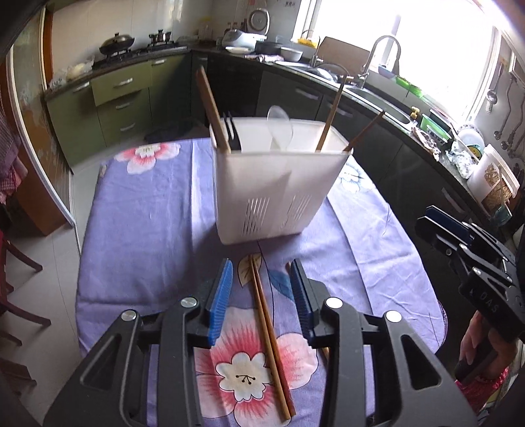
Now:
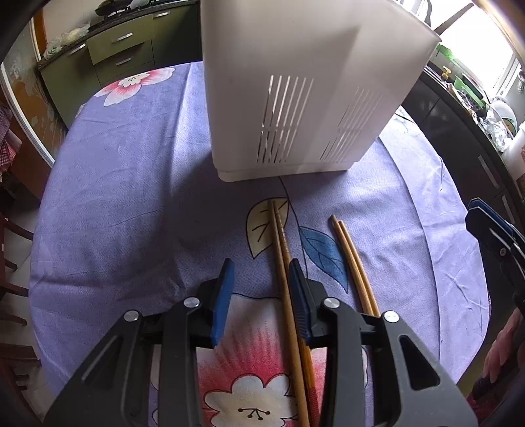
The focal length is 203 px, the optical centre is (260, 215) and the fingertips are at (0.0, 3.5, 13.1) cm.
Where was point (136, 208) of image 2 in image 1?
[170, 258]
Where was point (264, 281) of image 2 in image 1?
[248, 299]
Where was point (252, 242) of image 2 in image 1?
[241, 278]
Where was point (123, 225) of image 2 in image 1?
[163, 268]
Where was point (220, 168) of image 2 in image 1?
[221, 237]
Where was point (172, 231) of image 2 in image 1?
[195, 272]
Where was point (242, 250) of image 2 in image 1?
[236, 282]
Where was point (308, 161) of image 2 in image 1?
[273, 231]
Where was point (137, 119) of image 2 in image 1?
[160, 192]
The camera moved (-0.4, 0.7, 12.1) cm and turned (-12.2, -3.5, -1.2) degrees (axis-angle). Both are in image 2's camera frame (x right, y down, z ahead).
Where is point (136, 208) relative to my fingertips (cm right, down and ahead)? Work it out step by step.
In image 1: (170, 258)
Lens distortion: too large to triangulate
Depth by eye ≈ 14.4 cm
Right of the camera ≈ -10.2 cm
Down from the camera ≈ -0.6 cm
From the fingertips = (right, down, depth) - fingertips = (-10.2, -0.6, 14.4) - (0.0, 3.5, 13.1) = (-10.2, -4.1, 1.3) cm
Is that point where the fingertips would close? no
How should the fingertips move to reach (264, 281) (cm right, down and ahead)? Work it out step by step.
In image 1: (248, 299)
Lens distortion: too large to triangulate
Depth by eye ≈ 13.3 cm
Right of the camera ≈ 0.2 cm
Down from the camera ≈ 4.5 cm
From the fingertips = (right, down, depth) - fingertips = (0.2, 4.5, 13.3) - (0.0, 3.5, 13.1) = (0.2, 1.0, 0.2) cm
Is that point where the fingertips would close? maybe
